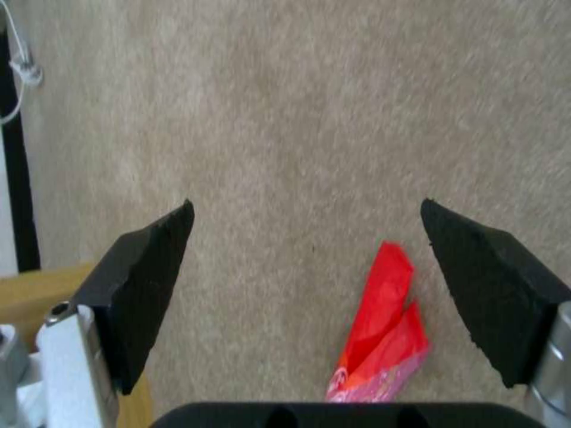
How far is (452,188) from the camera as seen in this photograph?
234mm

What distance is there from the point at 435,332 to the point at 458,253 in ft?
0.560

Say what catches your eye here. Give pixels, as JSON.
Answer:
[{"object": "red wrapper", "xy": [381, 333]}]

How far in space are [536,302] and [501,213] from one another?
17.6 cm

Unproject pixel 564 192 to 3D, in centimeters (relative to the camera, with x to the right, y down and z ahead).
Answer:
(19.0, -0.7, 19.5)

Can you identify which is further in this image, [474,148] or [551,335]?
[474,148]

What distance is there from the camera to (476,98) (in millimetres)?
223

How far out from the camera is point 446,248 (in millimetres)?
109

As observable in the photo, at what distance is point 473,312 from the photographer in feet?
0.310

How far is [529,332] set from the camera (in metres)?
0.073

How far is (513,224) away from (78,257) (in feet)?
2.718

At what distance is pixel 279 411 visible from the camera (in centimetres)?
4.9

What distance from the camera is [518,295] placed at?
0.076 m

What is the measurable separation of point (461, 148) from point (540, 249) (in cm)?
7.6

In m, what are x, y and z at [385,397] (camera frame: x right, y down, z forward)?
(0.083, 0.120, 0.237)

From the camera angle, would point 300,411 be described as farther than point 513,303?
No

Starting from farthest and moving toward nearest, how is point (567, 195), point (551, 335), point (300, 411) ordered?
point (567, 195) → point (551, 335) → point (300, 411)

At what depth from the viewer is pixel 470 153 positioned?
8.89 inches
